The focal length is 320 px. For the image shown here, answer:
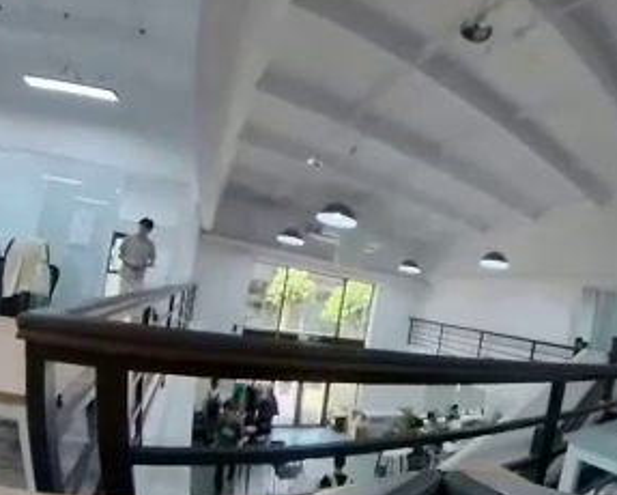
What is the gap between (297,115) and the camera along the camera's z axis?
4599mm

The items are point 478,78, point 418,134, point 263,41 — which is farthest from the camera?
point 418,134

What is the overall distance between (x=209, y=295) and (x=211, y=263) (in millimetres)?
620

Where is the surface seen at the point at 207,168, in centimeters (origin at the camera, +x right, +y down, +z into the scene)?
(-101.7, -78.2, 345.7)

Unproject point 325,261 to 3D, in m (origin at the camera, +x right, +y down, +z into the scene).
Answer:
(0.329, 0.270, 6.622)

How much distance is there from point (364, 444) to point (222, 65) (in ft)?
5.87

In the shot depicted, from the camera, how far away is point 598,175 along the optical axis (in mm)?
3550

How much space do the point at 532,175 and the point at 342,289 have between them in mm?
4160

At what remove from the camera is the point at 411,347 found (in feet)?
21.50

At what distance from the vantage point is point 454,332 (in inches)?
231.61

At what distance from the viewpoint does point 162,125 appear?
4753 millimetres

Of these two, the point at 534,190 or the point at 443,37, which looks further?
the point at 534,190

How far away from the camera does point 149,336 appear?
1.836ft

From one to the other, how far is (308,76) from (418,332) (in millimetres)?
5235

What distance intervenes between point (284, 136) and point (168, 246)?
2.39m

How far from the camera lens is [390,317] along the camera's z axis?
260.06 inches

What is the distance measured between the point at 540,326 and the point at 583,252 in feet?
4.98

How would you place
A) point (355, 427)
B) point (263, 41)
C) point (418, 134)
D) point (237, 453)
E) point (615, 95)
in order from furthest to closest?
point (355, 427) > point (418, 134) > point (263, 41) > point (615, 95) > point (237, 453)

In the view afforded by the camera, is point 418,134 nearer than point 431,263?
Yes

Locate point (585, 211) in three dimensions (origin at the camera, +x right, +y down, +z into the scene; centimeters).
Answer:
(450.5, -82.8, 418.6)

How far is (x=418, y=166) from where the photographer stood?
492.3 centimetres

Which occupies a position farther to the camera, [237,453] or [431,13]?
[431,13]

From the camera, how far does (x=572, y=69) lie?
2.29m
